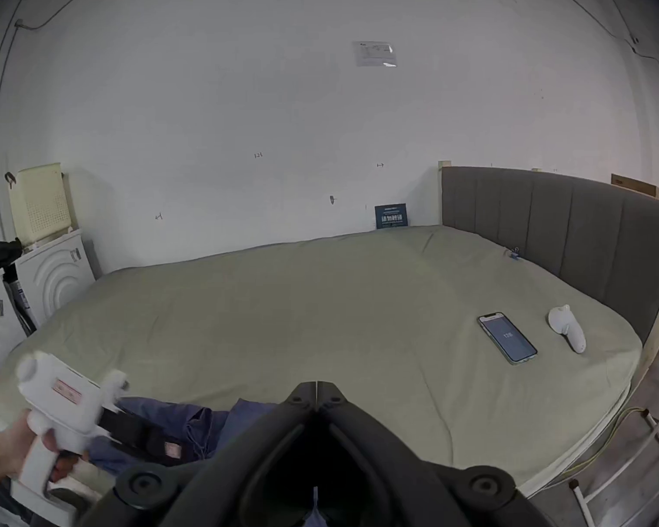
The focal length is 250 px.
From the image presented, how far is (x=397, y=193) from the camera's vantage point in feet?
4.172

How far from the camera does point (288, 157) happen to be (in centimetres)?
115.4

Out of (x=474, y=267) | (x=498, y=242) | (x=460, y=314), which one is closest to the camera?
(x=460, y=314)

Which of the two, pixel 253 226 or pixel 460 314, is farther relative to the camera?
pixel 253 226

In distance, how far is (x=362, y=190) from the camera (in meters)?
1.251

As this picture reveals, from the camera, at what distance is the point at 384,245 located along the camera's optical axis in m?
0.989

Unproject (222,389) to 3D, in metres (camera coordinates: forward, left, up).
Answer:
(0.363, 0.184, -0.216)

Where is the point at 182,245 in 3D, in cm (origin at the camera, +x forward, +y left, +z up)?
(123.3, 82.7, 10.9)

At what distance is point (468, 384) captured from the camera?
0.325 m

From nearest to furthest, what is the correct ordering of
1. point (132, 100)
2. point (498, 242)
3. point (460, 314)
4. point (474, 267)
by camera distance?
point (460, 314), point (474, 267), point (498, 242), point (132, 100)

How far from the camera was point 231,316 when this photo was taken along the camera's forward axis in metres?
0.588

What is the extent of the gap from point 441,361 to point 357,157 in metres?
1.078

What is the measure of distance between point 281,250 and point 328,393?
1.049m

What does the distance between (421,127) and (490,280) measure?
0.967 meters

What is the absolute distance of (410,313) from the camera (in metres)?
0.526

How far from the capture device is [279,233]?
4.187ft

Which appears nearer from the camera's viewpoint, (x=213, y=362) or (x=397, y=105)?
(x=213, y=362)

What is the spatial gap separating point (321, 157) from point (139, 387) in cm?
118.2

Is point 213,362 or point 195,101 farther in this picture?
point 195,101

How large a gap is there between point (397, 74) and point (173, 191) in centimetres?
135.5

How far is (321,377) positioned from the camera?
0.385 m

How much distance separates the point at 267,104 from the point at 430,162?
2.982ft

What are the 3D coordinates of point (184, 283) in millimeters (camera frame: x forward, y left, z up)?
(861, 567, -72)
